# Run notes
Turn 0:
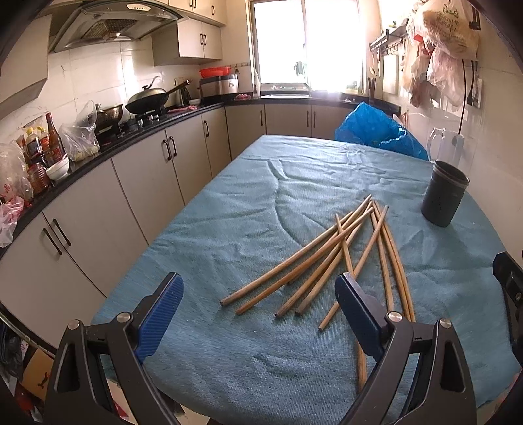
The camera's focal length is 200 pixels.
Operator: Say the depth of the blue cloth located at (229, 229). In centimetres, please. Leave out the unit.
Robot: 28.4
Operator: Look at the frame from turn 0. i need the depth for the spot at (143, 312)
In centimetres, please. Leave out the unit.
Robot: 7.1
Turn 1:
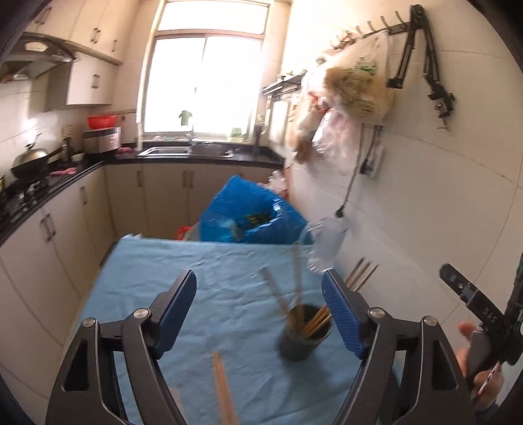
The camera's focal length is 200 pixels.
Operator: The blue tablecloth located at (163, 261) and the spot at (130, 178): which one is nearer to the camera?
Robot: blue tablecloth located at (163, 261)
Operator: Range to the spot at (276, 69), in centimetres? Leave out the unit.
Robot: 158.0
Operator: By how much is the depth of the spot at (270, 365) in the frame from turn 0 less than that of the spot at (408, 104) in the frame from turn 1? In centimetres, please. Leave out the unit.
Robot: 25.8
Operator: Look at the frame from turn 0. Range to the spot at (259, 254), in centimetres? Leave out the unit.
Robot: 24.5
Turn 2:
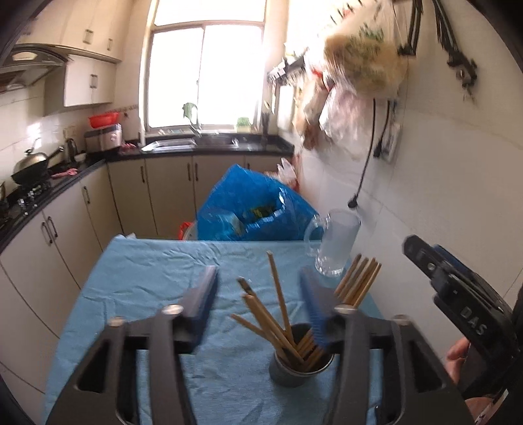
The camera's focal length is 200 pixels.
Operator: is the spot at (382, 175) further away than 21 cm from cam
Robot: Yes
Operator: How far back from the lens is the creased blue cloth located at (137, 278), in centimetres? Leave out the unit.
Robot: 39.7
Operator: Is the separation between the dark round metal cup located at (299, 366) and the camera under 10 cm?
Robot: No
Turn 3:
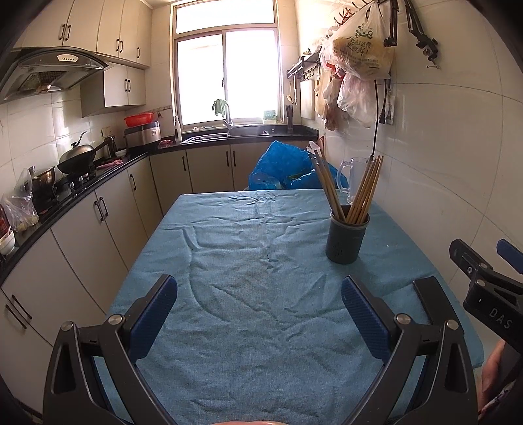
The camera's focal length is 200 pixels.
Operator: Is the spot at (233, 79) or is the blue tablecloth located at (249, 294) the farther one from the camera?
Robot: spot at (233, 79)
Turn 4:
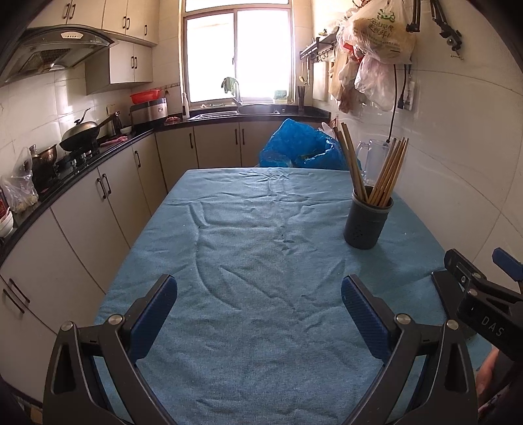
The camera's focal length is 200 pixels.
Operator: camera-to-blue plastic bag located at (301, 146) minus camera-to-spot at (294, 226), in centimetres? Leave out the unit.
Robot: 47.6
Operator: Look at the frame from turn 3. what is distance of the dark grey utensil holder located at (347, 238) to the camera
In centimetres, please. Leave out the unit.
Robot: 35.4
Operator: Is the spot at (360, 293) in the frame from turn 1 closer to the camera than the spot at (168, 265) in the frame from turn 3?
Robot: No
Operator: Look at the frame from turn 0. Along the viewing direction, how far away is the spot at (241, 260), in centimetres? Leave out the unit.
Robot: 23.8
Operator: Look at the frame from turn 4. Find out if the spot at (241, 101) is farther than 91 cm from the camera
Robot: Yes
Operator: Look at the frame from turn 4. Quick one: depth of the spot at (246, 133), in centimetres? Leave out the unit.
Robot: 145.9
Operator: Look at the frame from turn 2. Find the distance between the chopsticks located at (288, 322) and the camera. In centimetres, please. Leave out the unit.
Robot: 22.5
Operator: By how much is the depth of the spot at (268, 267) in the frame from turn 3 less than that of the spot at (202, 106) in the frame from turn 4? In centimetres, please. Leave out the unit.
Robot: 145.0
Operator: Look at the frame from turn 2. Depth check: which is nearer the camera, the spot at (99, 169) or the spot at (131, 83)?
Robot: spot at (99, 169)
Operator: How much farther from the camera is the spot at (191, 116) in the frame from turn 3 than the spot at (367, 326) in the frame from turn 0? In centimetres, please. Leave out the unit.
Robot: 186.9
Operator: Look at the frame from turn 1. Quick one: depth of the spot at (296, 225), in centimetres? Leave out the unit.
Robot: 82.2
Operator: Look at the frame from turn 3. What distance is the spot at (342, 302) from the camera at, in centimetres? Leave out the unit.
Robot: 30.4
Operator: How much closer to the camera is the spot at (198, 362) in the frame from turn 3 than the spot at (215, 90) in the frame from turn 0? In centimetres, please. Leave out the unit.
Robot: 117.2
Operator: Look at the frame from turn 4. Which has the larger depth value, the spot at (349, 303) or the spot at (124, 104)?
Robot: spot at (124, 104)
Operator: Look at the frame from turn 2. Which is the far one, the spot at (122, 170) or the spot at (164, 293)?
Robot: spot at (122, 170)
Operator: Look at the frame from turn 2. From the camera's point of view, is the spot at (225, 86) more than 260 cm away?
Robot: No
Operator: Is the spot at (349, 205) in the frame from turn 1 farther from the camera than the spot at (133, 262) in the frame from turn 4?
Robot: Yes
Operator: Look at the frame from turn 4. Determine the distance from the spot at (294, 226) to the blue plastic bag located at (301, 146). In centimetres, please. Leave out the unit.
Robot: 60.9
